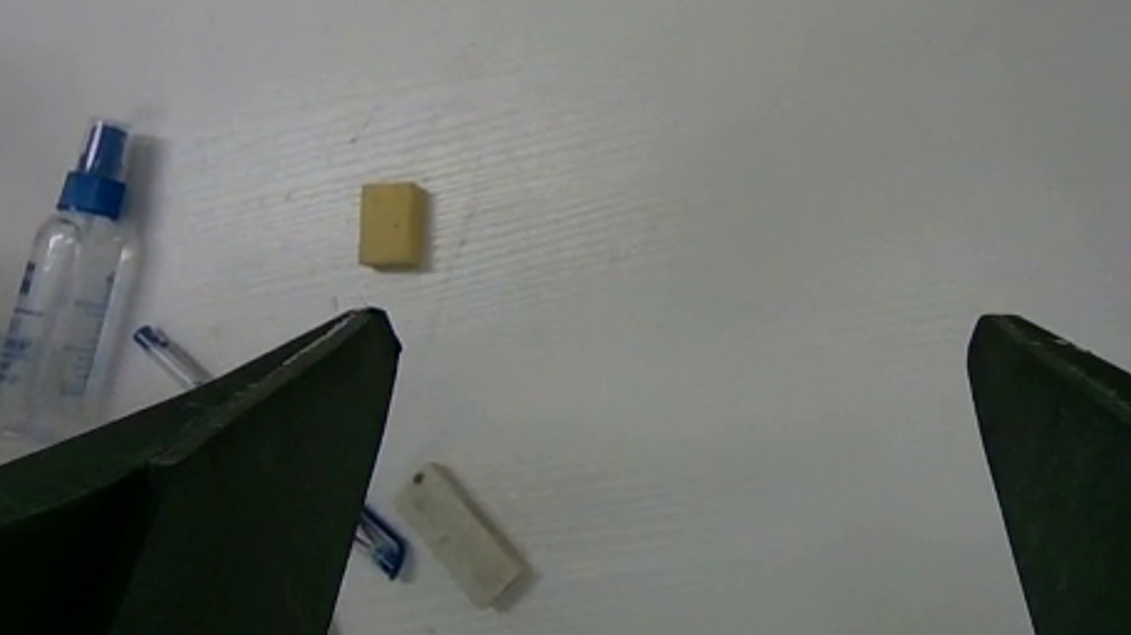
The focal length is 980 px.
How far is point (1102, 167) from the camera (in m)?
0.359
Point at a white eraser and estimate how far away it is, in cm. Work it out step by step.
Position in the image: (440, 509)
Edges: (414, 479), (509, 593)
Apparent span = sqrt((509 - 414)^2 + (593 - 479)^2) = 148 px
Actual span ≈ 5.4 cm
Depth = focal length * actual span / apparent span = 980 * 5.4 / 148 = 35.8 cm
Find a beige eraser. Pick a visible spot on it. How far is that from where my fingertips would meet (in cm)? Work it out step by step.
Where the fingertips would meet: at (676, 334), depth ≈ 14.9 cm
Beige eraser: at (395, 212), depth ≈ 38.3 cm
Ahead = object depth - fingertip depth = 38.3 - 14.9 = 23.4 cm
Right of the fingertips ≈ -11.0 cm
Down from the fingertips ≈ -1.5 cm
Total distance = sqrt(ahead^2 + right^2 + down^2) = sqrt(23.4^2 + (-11.0)^2 + (-1.5)^2) = 25.9 cm
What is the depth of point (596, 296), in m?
0.376
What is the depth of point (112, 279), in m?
0.400
